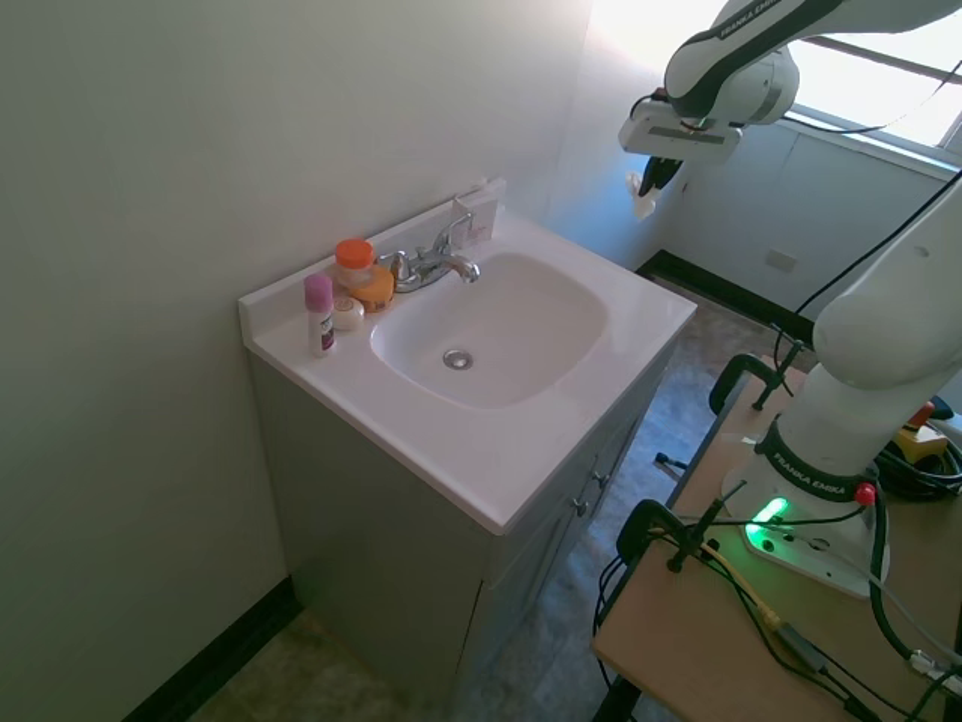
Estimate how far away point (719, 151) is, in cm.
99.6
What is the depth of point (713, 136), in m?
0.97
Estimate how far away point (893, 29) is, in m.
0.62
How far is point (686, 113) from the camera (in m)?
0.80
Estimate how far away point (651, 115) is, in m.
0.93
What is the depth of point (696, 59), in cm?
75.4
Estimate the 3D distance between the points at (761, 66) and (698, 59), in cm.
9.1
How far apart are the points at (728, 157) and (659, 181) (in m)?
0.12
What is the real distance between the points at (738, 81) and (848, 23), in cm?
15.1
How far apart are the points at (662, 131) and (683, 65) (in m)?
0.19
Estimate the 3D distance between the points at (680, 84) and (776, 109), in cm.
14.2
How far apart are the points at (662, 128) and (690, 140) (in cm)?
5.9
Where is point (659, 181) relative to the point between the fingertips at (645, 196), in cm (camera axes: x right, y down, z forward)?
1.3, -1.5, -4.0
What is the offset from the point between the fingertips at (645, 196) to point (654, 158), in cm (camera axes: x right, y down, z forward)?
-0.3, -4.7, -6.6
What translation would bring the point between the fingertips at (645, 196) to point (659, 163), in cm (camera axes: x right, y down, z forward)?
0.3, -3.6, -7.3
